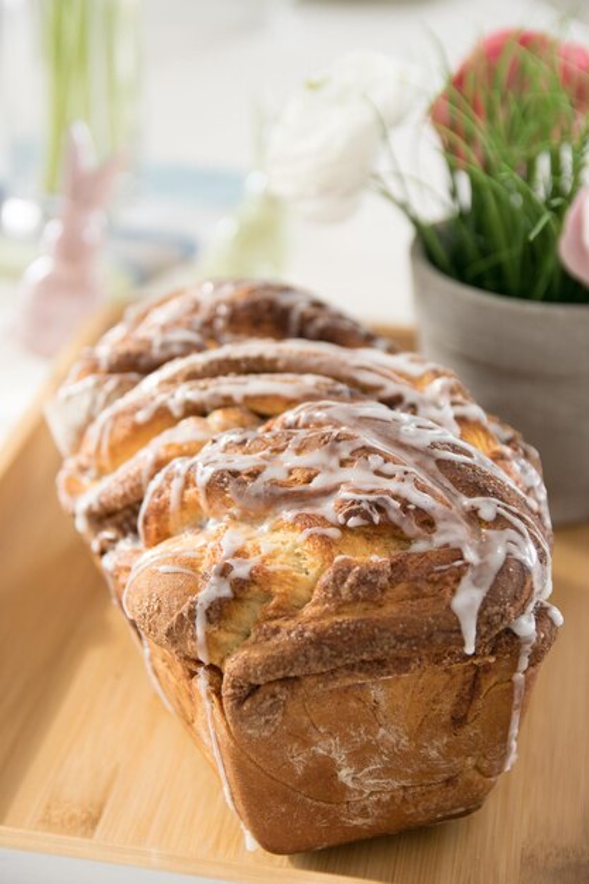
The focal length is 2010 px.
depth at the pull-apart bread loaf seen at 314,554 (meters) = 0.65
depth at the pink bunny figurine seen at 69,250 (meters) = 1.00
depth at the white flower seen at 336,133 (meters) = 0.80
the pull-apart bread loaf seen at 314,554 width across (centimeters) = 14
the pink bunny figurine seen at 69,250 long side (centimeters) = 12
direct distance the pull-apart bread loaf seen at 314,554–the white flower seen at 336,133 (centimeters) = 22
